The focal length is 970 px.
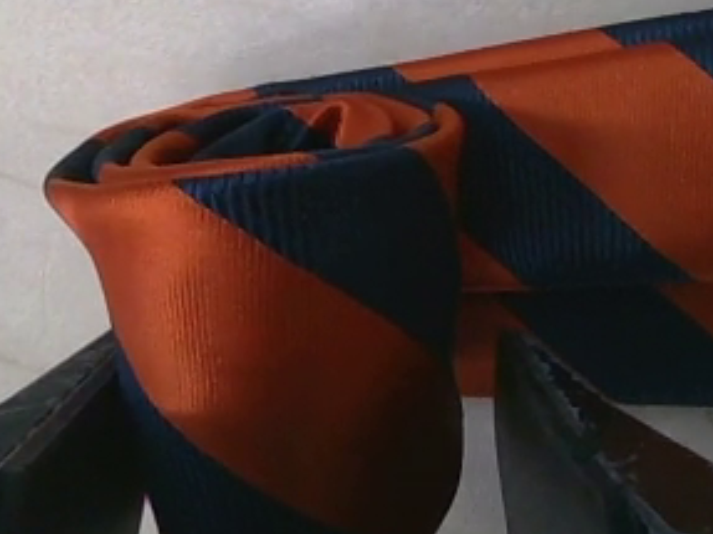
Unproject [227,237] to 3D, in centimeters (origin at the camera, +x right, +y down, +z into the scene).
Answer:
(-1.4, -0.3, 10.5)

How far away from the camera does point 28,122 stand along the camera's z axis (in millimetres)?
201

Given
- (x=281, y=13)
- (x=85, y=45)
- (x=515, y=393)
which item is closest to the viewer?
(x=515, y=393)

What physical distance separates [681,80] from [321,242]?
0.059m

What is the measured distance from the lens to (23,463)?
9.5 cm

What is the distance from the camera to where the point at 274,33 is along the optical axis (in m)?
0.168

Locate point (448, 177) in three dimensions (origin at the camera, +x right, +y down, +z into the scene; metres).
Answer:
(0.011, -0.011, 0.119)

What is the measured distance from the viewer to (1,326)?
8.74 inches

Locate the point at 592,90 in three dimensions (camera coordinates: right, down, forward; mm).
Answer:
(34, -26, 139)

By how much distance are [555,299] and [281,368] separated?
0.058m

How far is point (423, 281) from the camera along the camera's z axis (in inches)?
4.56

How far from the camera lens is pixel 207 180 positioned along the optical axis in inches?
4.10

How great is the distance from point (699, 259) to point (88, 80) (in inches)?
4.75

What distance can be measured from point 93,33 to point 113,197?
0.089 m

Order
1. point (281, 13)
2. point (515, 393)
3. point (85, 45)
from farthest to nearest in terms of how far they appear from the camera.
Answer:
point (85, 45), point (281, 13), point (515, 393)

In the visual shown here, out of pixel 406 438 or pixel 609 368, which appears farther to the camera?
pixel 609 368

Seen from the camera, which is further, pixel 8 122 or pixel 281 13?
pixel 8 122

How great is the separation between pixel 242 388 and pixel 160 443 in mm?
14

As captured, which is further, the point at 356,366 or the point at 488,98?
the point at 488,98

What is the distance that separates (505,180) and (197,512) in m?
0.066

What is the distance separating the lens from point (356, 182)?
0.107 metres

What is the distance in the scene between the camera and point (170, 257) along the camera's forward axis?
0.107 metres

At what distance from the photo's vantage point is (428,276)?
0.381ft
